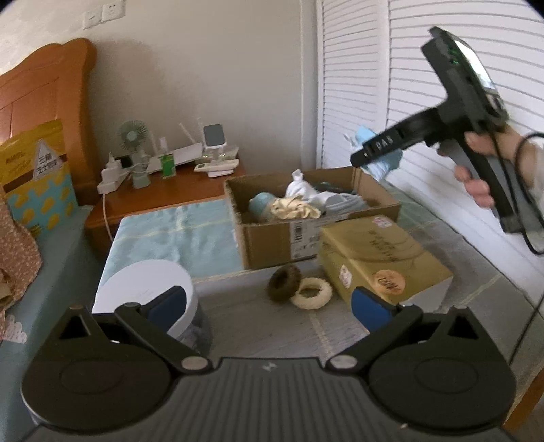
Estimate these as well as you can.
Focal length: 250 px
which is nearer, pixel 330,123 or pixel 307,268 pixel 307,268
what's the real distance pixel 138,244 to pixel 485,212
Use centimetres. 56.7
Say which is nearer to the lens: pixel 108,55 or pixel 485,212. pixel 485,212
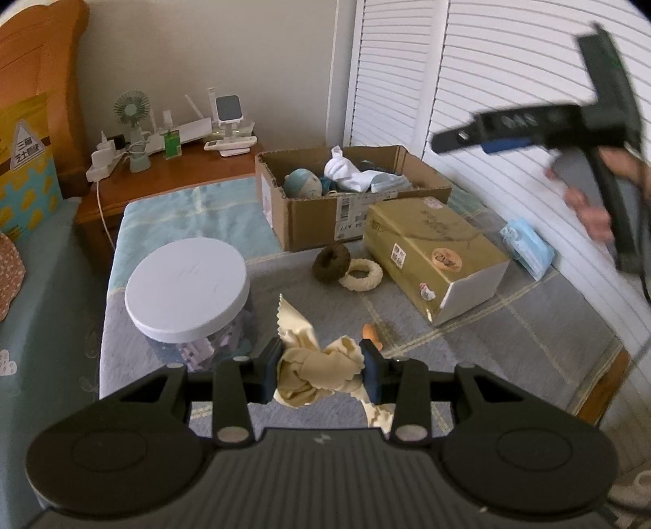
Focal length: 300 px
which is nearer, pixel 254,326 or pixel 376,280 pixel 254,326
what's the real distance pixel 142,156 to pixel 181,336
Use centimetres. 66.0
Say which is nearer to the lens: pixel 455,294 or pixel 142,156. pixel 455,294
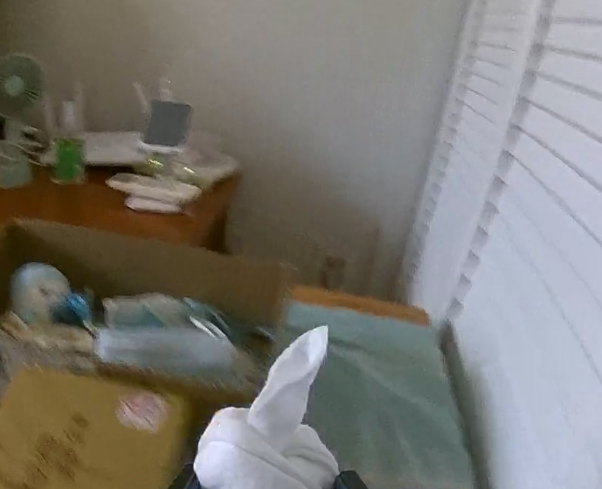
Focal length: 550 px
which is nearer, pixel 249,357 or pixel 254,235 pixel 249,357
what's the real distance pixel 250,158 to pixel 254,235
Use centimetres. 15.3
Say which is nearer to the lens: pixel 553,434 or pixel 339,45. pixel 553,434
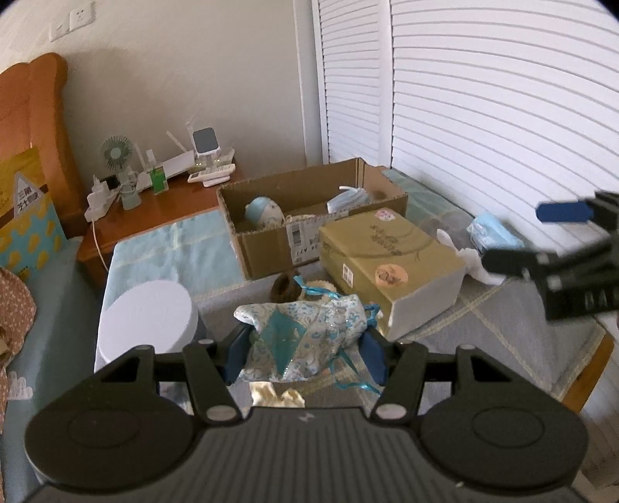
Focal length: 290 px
which is nearer, pixel 510,91 or pixel 290,124 pixel 510,91
what's the real distance pixel 284,439 to pixel 290,124
Use centimetres. 105.6
Say which is nearer to the lens: pixel 284,439 or pixel 486,347. pixel 284,439
